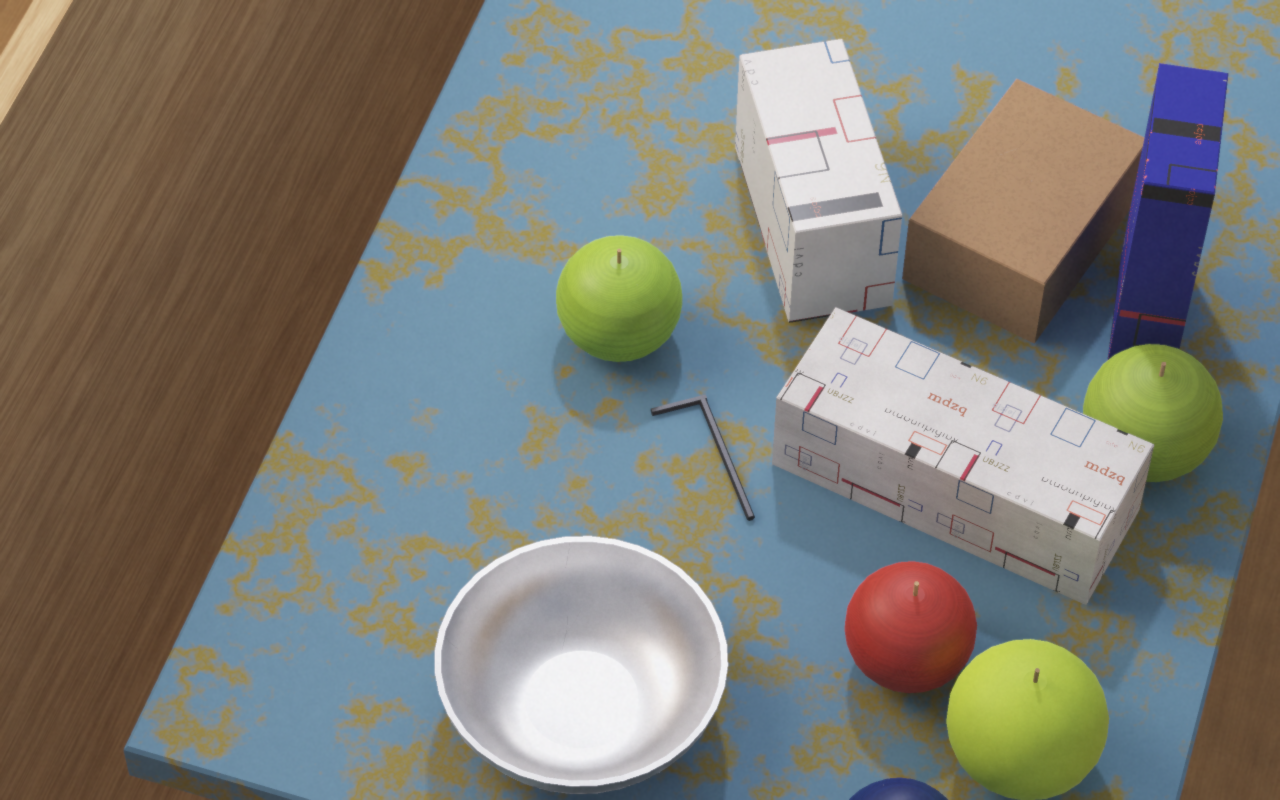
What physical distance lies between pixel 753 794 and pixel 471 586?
0.593 feet

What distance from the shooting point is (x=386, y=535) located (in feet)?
5.825

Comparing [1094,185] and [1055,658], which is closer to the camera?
[1055,658]

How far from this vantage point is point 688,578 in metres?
1.707

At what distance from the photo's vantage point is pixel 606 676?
5.639 ft

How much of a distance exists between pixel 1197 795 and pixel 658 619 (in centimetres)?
104.3

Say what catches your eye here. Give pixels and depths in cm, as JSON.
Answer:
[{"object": "bowl", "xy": [581, 664], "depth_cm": 172.3}]

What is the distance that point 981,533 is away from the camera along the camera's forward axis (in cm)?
175.1

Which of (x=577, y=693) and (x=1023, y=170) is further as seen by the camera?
(x=1023, y=170)

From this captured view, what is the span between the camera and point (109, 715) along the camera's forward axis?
7.001 ft

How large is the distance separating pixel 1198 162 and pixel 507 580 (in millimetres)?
423

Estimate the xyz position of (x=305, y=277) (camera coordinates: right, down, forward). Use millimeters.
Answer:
(-235, -86, 2306)

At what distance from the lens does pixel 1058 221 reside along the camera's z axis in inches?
72.35

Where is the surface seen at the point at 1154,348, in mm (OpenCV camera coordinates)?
(278, -28, 1774)

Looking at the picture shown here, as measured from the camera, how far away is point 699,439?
71.44 inches

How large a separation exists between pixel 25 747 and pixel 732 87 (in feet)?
1.919

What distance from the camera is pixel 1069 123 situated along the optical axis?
188.1 centimetres
